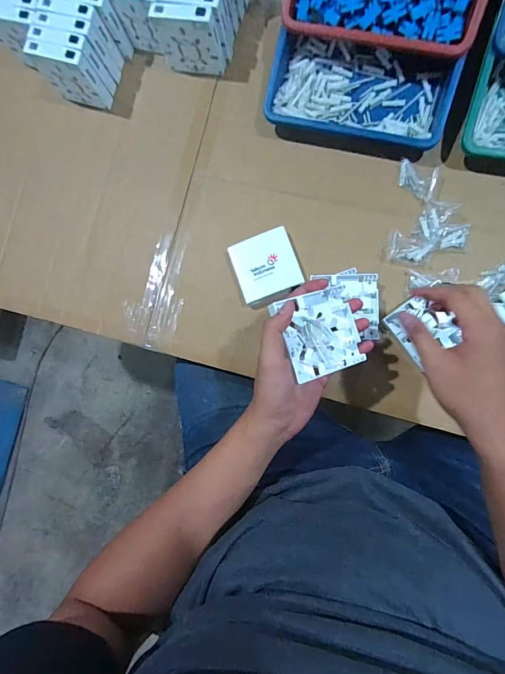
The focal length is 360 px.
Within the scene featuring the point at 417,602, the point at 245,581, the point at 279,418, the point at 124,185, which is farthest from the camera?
the point at 124,185

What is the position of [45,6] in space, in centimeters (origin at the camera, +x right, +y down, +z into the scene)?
(-28.5, -45.4, 51.7)

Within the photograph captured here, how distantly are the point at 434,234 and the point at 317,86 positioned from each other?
0.858 feet

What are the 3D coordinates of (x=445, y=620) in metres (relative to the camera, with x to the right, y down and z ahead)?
(0.145, 0.213, 0.260)

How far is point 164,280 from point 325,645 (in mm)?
461

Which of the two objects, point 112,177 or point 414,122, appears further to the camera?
point 112,177

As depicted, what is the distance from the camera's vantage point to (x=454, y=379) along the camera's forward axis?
1.032 feet

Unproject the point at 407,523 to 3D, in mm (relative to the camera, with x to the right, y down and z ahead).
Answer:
(139, 168, 314)

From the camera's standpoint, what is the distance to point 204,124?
0.555m

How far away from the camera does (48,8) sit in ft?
1.695

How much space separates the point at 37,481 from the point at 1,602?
1.508 feet

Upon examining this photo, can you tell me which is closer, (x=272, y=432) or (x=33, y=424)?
(x=272, y=432)

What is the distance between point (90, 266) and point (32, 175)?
0.177 metres

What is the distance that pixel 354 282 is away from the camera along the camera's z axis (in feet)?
1.557

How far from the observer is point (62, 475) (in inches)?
51.65

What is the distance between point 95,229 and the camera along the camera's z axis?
0.574 meters

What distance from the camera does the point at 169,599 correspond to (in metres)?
0.350

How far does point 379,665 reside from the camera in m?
0.212

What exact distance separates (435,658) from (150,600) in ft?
0.829

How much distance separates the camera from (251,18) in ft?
1.810

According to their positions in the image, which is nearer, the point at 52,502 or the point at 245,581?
the point at 245,581

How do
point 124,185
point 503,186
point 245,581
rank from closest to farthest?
point 245,581 < point 503,186 < point 124,185

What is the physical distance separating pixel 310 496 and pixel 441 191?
1.402 feet
